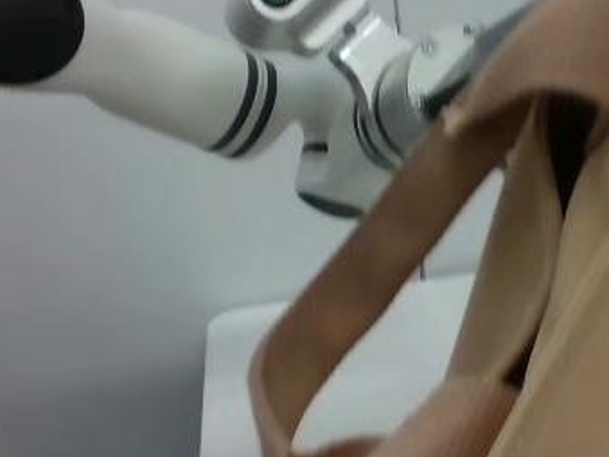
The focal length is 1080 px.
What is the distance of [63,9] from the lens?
507mm

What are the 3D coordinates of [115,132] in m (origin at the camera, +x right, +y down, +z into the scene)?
(-0.149, -0.077, 0.888)

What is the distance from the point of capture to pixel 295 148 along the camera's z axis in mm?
895

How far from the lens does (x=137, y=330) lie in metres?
0.943

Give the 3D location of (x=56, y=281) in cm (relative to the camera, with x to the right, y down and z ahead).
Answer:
(-20.2, 4.3, 92.6)

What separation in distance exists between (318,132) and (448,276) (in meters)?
0.399

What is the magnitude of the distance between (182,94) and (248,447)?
0.918ft

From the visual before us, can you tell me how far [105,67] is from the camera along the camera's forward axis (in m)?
0.530

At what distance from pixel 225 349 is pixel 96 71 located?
0.382 meters

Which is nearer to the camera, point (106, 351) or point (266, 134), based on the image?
point (266, 134)

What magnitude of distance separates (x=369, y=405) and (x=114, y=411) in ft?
0.972

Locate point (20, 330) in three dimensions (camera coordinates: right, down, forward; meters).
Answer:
(-0.233, 0.083, 0.939)

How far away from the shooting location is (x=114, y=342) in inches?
37.24

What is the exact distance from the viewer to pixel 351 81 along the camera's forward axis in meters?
0.499

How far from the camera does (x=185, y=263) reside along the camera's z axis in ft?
3.037

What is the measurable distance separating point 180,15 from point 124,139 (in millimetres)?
109

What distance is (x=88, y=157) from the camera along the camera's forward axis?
2.934ft

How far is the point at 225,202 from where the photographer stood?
35.82 inches

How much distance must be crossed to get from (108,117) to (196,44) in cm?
34.6
